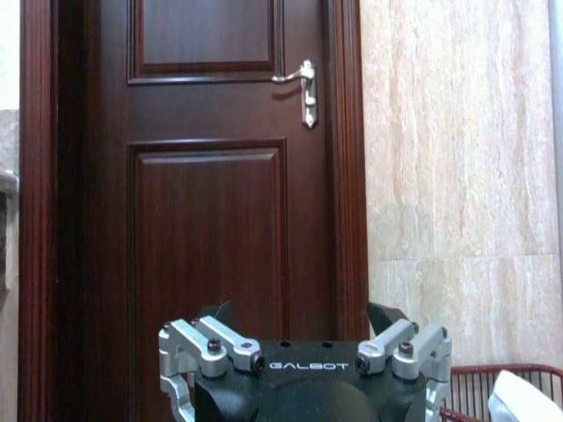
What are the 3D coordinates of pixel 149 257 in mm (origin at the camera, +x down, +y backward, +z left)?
(88, -779, 374)

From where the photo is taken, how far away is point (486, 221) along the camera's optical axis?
2.325 feet

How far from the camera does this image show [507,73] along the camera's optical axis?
0.730 meters

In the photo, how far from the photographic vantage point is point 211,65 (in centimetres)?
81.0

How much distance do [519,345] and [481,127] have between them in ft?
1.345

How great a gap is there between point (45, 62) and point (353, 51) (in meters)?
0.745

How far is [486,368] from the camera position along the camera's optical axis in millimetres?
669

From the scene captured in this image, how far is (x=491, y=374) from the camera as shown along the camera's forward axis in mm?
666

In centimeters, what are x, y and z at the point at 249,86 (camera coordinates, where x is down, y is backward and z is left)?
(-27.1, -80.9, 10.4)

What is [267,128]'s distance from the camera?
804 millimetres

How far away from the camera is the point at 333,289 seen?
727 millimetres

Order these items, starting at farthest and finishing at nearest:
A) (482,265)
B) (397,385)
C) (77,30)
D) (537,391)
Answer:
1. (77,30)
2. (482,265)
3. (537,391)
4. (397,385)

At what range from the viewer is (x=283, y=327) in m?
0.787

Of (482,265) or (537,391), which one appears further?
(482,265)

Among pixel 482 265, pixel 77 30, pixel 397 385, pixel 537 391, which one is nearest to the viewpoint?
pixel 397 385

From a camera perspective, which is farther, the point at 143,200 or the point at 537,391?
the point at 143,200

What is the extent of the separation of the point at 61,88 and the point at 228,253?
0.516 m

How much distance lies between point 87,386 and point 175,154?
0.519m

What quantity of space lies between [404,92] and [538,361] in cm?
58.7

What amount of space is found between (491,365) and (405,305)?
0.225m

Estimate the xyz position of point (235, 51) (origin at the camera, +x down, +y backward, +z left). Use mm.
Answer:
(-348, -814, 145)

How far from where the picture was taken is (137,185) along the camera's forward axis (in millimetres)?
786
